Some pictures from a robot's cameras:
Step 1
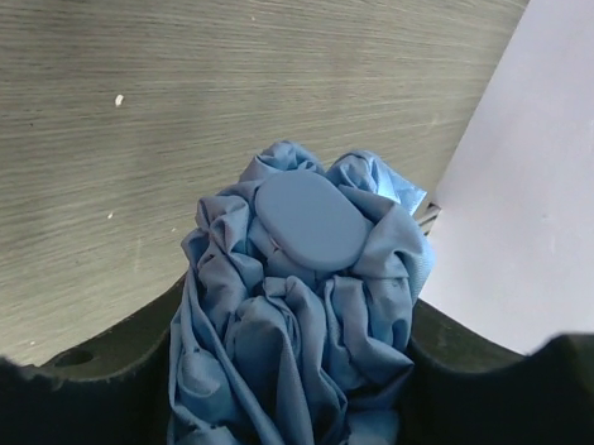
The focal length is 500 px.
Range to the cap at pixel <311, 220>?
8.2 cm or so.
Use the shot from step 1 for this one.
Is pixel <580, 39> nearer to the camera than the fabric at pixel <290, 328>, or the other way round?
The fabric at pixel <290, 328> is nearer.
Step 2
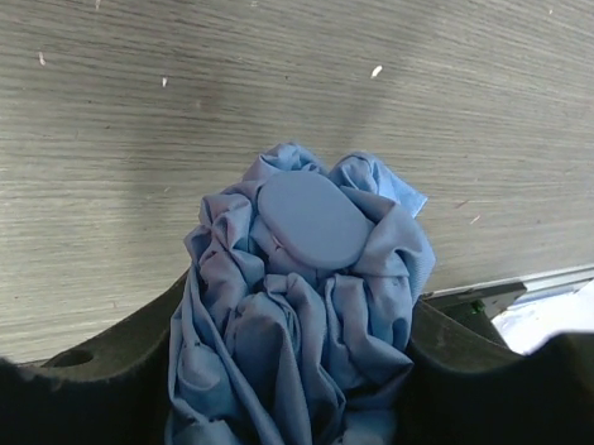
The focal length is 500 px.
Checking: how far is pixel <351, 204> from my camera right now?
The camera is 8.7 cm from pixel <351, 204>.
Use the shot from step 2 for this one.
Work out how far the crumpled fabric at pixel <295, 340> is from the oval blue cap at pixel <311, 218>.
That's roughly 2.0 cm.
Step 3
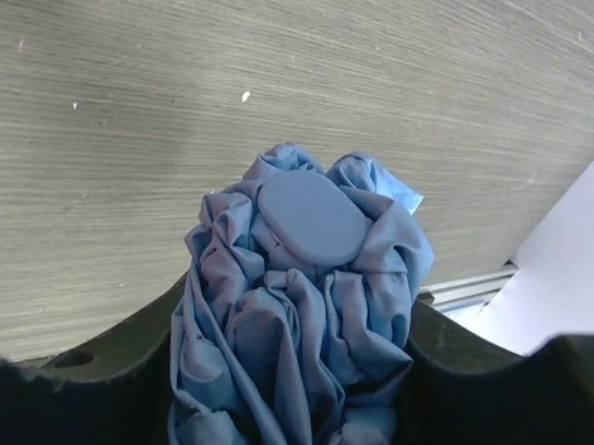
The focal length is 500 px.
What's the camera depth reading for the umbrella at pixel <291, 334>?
The depth is 8.2 cm.
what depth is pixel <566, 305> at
66.3 cm from the camera.
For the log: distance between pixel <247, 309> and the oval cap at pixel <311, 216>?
Just about 2.2 cm.
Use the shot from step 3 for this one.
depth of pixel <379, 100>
30.2 cm from the camera.
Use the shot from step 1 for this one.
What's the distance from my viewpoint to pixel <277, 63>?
Around 28.2 cm.
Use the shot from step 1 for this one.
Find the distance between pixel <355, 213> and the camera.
Looks like 8.5 cm.
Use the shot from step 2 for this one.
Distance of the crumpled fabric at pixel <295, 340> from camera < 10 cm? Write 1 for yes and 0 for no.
1
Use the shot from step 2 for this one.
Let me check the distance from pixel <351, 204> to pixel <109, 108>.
Roughly 9.8 cm.
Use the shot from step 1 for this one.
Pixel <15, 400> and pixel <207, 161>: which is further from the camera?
Pixel <207, 161> is further.
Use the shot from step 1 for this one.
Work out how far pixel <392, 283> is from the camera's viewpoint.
Roughly 7.9 cm.
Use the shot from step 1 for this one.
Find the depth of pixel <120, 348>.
That's 7.9 cm.
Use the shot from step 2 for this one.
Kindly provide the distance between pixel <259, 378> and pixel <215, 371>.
Straight line: 0.7 cm.
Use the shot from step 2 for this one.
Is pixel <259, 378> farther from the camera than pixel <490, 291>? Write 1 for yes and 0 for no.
0
